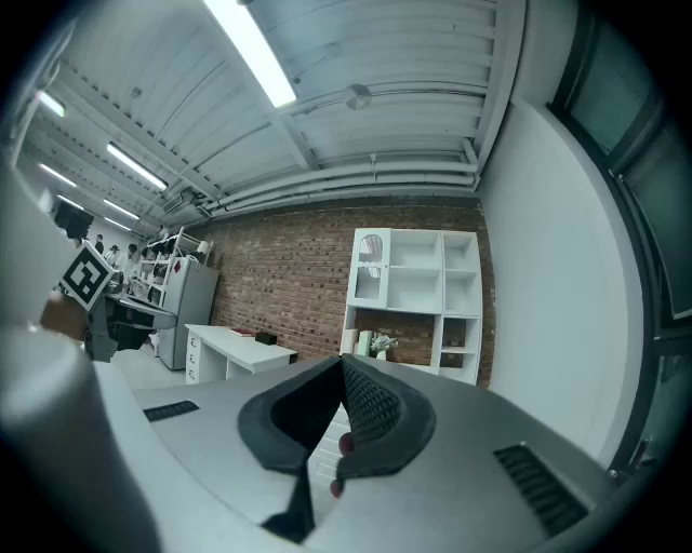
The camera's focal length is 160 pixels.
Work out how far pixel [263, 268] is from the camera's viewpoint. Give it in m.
1.93
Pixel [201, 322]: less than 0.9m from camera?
No
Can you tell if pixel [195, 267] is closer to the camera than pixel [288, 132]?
No
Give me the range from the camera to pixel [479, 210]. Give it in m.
1.42
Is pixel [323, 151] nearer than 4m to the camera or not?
Yes
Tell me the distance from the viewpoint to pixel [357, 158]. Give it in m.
1.69
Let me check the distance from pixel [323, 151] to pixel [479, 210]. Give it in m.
1.86
